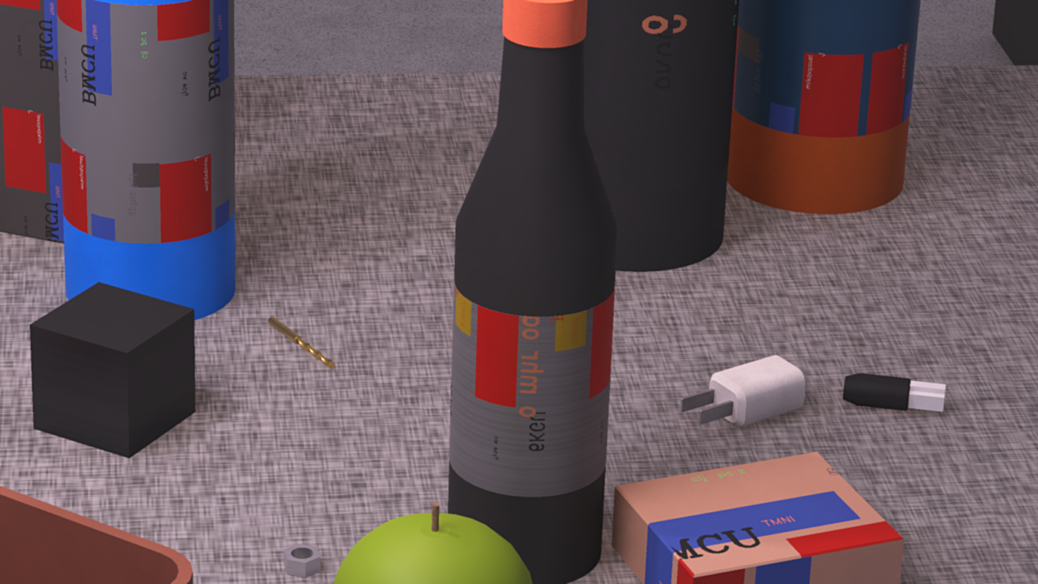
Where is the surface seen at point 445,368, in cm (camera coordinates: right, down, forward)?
(-3.2, 3.3, 139.0)

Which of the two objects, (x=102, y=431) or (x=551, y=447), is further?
(x=102, y=431)

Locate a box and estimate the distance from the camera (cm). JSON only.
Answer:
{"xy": [755, 528], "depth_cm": 121.7}

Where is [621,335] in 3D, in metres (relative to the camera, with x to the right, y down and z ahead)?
(0.045, 0.019, 1.425)

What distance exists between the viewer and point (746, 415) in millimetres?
1344

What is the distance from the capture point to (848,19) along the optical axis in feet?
4.95

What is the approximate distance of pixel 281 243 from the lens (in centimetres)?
150.0

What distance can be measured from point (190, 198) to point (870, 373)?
0.997 feet

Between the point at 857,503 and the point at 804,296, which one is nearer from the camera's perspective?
the point at 857,503

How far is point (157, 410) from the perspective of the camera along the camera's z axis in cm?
131.9

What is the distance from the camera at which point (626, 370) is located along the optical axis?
4.574ft

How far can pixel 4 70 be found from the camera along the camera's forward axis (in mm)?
1463

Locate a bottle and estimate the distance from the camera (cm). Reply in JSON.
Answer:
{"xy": [535, 308], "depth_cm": 117.5}

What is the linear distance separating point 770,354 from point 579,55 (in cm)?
29.3

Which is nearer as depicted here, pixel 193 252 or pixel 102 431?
pixel 102 431

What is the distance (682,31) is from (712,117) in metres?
0.05

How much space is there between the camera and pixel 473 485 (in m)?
1.22

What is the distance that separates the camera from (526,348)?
1.18m

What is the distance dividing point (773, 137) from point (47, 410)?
403 millimetres
